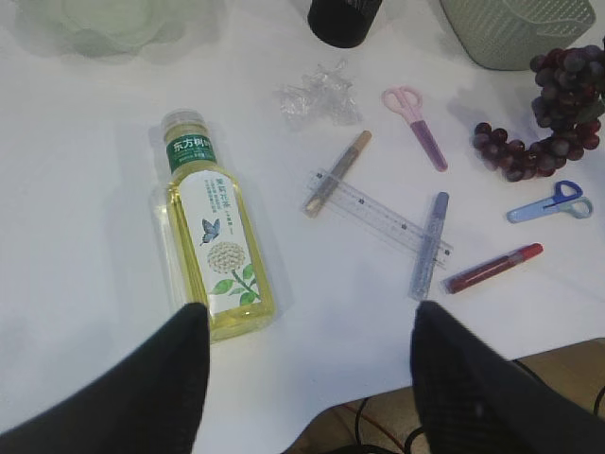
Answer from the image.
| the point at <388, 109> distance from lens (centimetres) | 55.8 |
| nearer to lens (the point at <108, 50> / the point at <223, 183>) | point at <223, 183> |
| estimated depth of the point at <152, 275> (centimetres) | 39.3 |
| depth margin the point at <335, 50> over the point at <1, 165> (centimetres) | 17.8 |
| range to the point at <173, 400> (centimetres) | 9.1 |
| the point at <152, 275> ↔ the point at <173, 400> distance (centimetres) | 31.9 |
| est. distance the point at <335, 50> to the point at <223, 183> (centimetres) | 28.7 |
